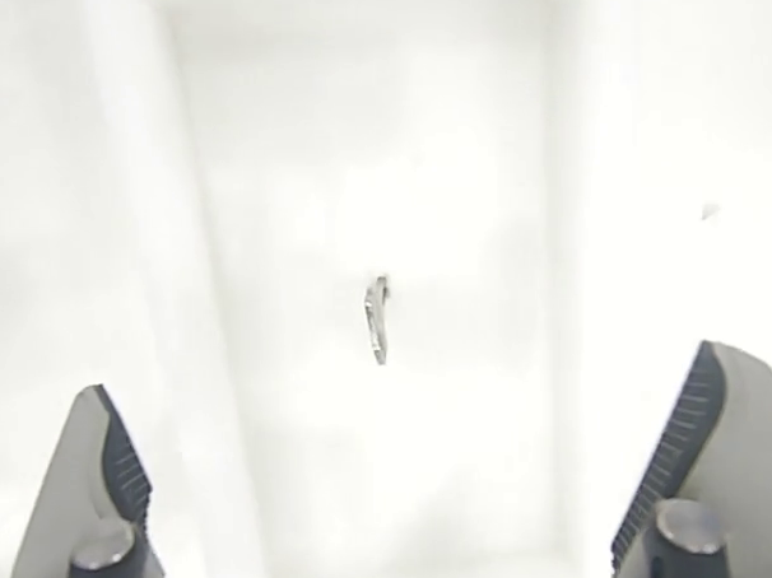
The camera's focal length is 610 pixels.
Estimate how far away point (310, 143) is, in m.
0.200
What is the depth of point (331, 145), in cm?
20.1
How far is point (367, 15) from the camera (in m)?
0.188
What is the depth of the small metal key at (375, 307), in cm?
22.1
